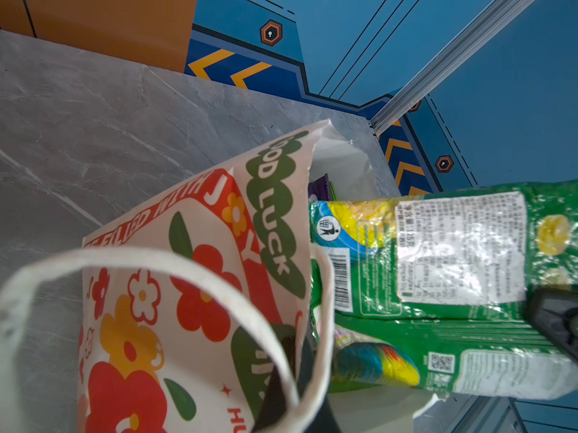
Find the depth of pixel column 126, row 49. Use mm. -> ~413 mm
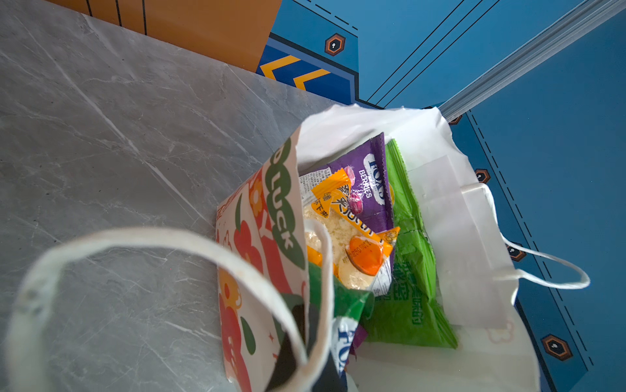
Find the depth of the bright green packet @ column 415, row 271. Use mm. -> ~202 mm
